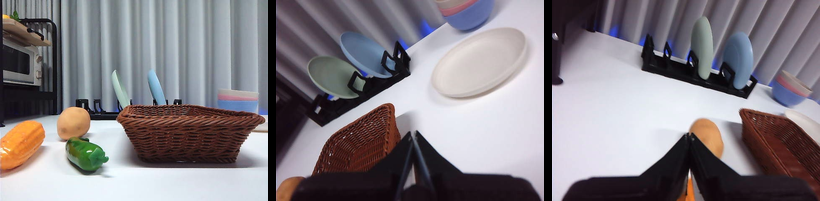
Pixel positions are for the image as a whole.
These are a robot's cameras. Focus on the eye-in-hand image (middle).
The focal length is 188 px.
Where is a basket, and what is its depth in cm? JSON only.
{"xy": [360, 147], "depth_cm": 44.1}
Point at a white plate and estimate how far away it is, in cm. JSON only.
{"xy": [481, 61], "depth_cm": 41.1}
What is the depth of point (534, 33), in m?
0.379
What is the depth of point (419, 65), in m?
0.593
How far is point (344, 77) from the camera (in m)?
0.683
